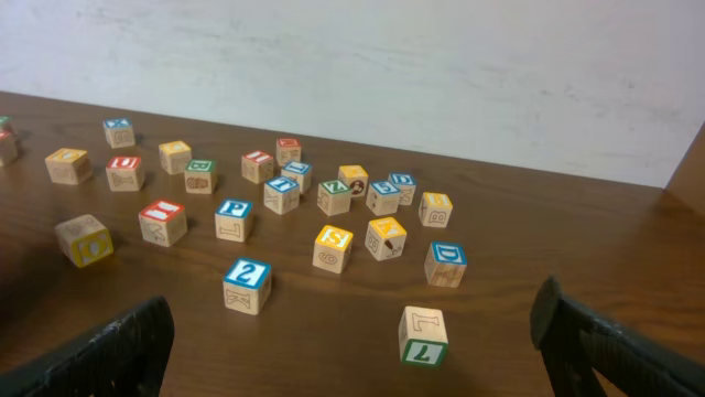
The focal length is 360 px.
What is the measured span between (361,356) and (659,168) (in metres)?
0.67

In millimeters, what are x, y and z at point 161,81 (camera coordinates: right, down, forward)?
(-308, -190, 583)

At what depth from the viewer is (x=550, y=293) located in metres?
0.09

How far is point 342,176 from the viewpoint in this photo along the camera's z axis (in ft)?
1.50

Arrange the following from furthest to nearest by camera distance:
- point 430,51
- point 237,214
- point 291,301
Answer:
point 430,51, point 237,214, point 291,301

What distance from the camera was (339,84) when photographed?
575 millimetres

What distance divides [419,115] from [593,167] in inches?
12.99

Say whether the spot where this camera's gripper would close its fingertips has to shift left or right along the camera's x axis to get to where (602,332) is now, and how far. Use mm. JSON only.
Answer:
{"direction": "right", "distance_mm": 52}

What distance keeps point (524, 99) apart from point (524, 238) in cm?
25.4

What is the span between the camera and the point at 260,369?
0.25 meters

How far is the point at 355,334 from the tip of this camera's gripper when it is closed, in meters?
0.21

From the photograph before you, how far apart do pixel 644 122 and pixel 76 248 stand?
2.596 feet

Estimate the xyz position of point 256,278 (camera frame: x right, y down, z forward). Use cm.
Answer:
(-7.4, 6.5, 28.3)

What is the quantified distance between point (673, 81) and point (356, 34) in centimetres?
49.8

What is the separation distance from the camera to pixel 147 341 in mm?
81

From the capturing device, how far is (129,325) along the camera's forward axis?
0.253 feet

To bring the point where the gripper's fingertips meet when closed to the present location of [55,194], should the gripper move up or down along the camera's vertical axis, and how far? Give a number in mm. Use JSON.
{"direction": "up", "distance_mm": 37}

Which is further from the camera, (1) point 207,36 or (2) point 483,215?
(1) point 207,36

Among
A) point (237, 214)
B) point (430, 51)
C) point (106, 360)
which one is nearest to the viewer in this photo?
point (106, 360)

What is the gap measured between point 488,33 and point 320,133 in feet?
1.00

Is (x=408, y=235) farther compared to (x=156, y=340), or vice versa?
(x=408, y=235)

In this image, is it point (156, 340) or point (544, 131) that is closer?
point (156, 340)

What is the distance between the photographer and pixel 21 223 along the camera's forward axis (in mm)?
344

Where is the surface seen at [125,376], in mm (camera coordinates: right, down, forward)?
(-47, 38, 75)

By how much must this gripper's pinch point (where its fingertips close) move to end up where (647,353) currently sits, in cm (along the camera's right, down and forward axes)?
(5.3, -0.7, -3.2)

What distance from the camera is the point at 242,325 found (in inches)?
11.04

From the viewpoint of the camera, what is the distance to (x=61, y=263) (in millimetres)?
308
